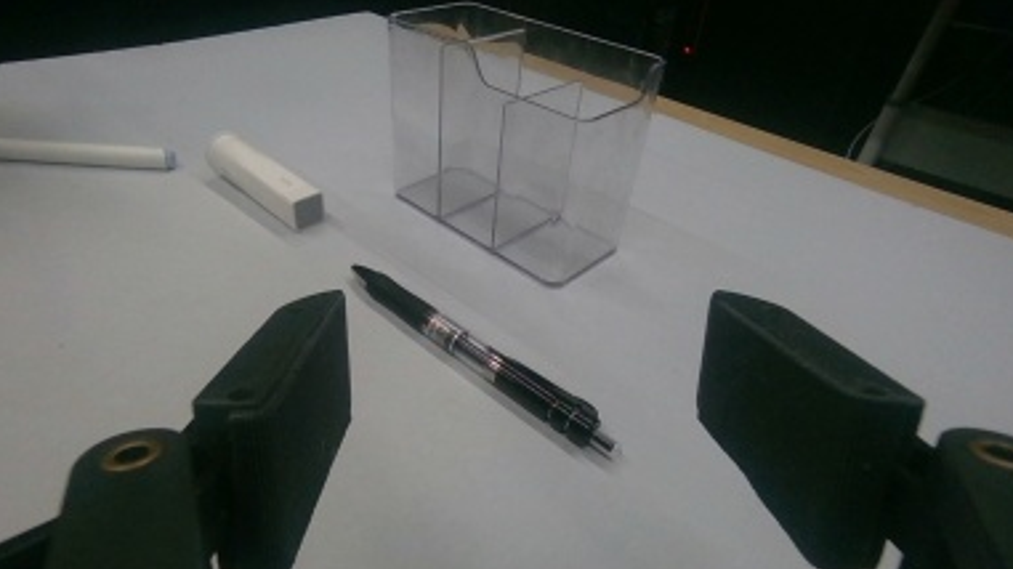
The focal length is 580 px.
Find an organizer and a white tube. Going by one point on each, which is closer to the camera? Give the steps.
Organizer: at (525, 171), depth ≈ 26.2 cm
White tube: at (275, 187), depth ≈ 30.8 cm
Compare the depths: 26.2 < 30.8
Answer: organizer
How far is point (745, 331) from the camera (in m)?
0.09
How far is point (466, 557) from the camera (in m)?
0.17
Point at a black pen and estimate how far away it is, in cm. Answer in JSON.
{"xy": [546, 400], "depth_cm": 21.5}
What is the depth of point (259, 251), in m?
0.30
